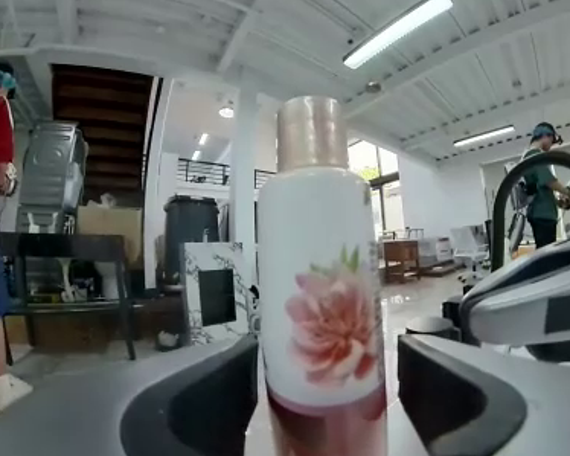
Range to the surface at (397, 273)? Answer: 382.4 cm
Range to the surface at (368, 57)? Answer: 190.5 cm
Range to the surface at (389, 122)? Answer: 373.9 cm
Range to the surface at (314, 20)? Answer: 185.2 cm
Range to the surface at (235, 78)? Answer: 255.3 cm
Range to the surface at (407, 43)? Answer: 194.1 cm
